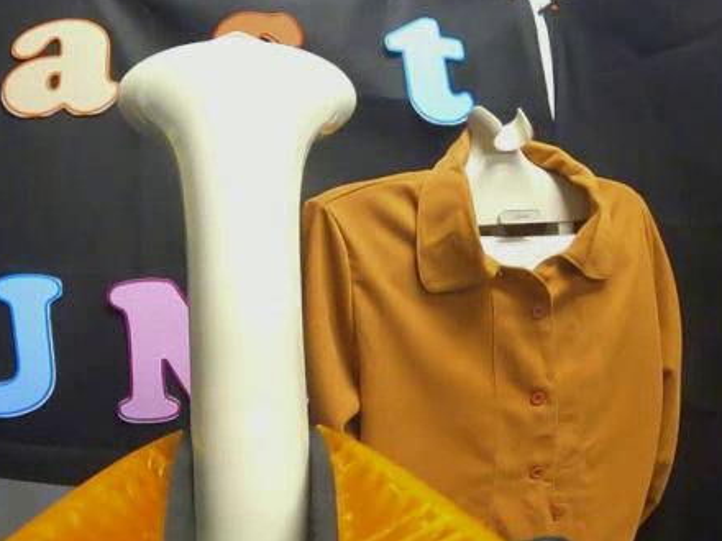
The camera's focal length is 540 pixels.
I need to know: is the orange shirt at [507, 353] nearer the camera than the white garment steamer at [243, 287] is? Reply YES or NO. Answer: NO
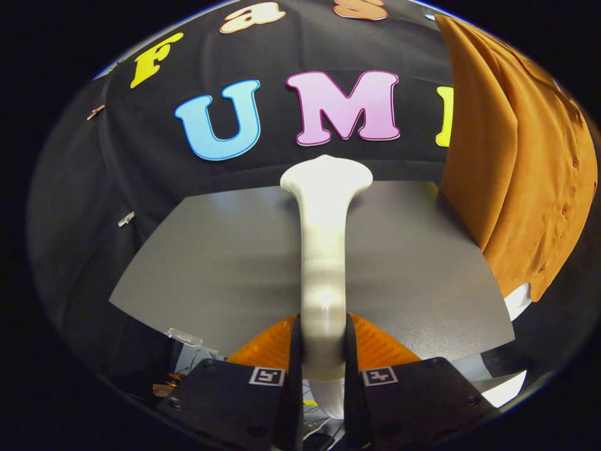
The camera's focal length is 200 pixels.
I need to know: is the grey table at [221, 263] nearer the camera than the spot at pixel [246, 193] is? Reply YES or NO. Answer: YES
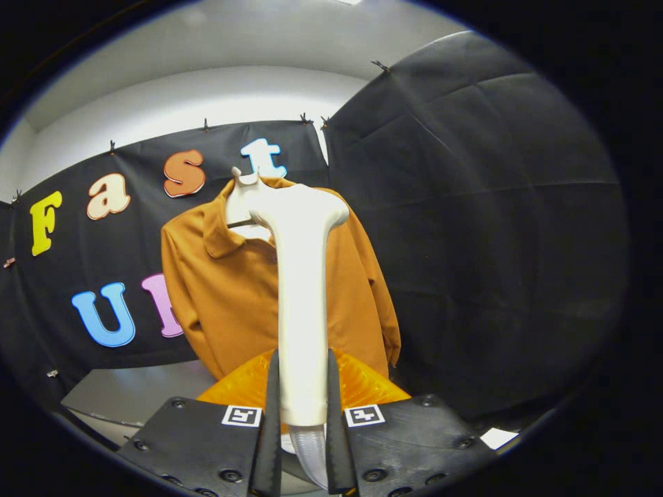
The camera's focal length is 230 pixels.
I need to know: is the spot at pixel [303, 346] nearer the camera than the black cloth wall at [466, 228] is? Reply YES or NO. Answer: YES
